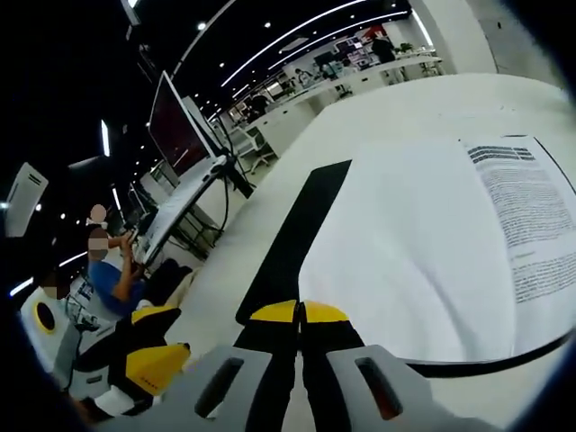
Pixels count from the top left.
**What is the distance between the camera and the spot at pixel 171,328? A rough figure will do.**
11 in.

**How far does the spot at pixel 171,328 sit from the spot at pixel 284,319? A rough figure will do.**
14 in.

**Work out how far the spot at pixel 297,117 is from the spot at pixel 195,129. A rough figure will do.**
89 in.

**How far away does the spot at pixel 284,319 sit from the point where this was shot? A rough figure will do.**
3 in.

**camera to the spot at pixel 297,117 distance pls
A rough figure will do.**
87 in.

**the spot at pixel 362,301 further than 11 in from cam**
Nope.

